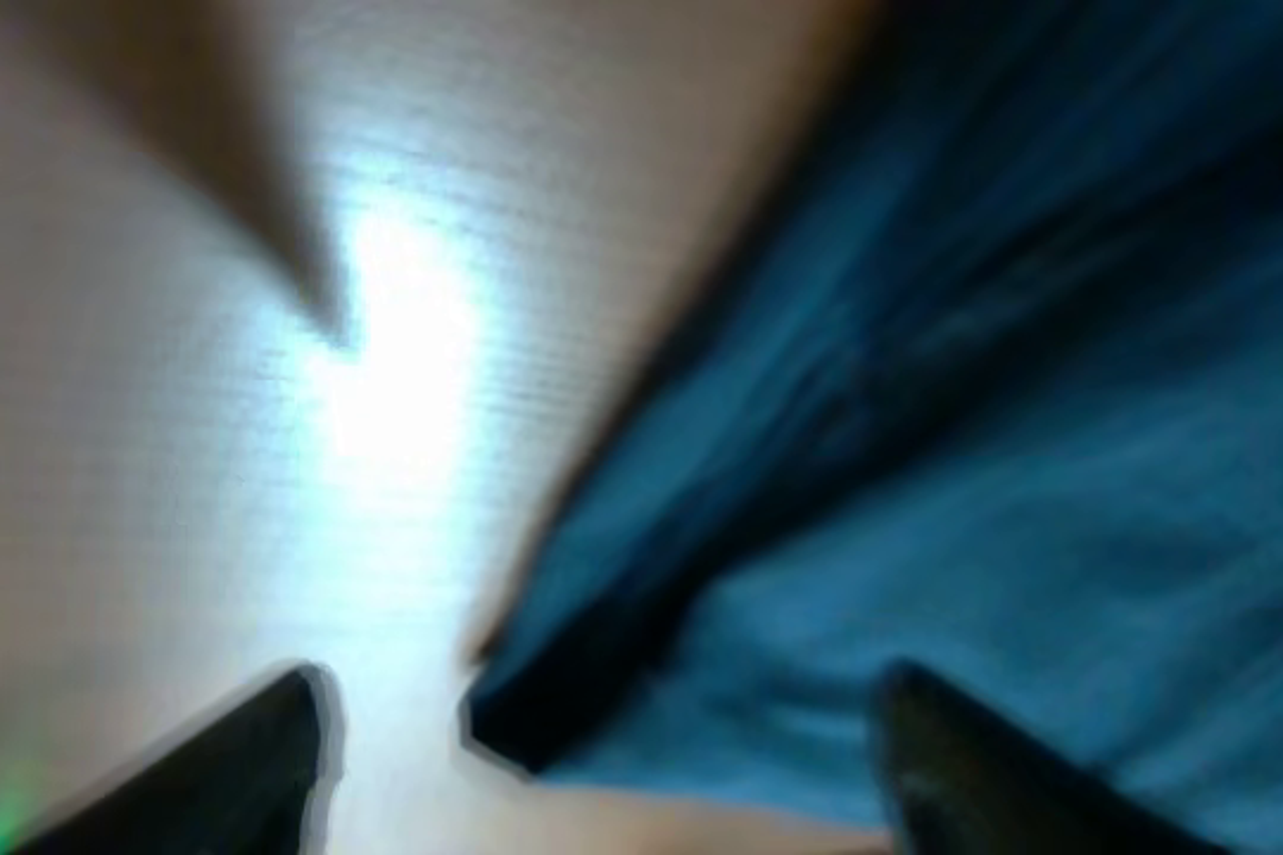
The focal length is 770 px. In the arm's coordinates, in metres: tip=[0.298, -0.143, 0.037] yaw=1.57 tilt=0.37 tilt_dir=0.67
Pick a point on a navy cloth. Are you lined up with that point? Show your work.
Navy cloth: pixel (1034, 165)
Where the gripper would land: (532, 435)
Offset right in the picture ≈ 0.076 m
Offset up in the picture ≈ 0.043 m
Picture right, in the arm's axes = (cos(yaw), sin(yaw)) = (cos(1.57), sin(1.57)) = (0.001, 1.000)
Picture up, in the arm's axes = (-sin(yaw), cos(yaw)) = (-1.000, 0.001)
Move = offset right * picture right + offset up * picture up = 0.076 * (0.001, 1.000) + 0.043 * (-1.000, 0.001) = (-0.043, 0.076) m
Target = tip + move = (0.298, -0.143) + (-0.043, 0.076) = (0.255, -0.067) m
Distance to move = sqrt((-0.043)^2 + 0.076^2) = 0.087 m
Lined up (within 0.02 m)? 0.087 >= 0.02, so no
